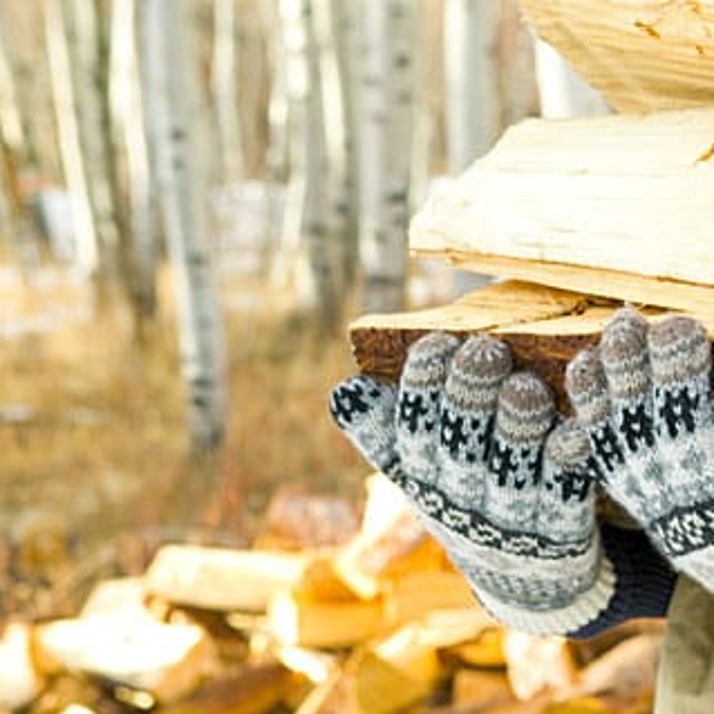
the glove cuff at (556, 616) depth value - 122.5 cm
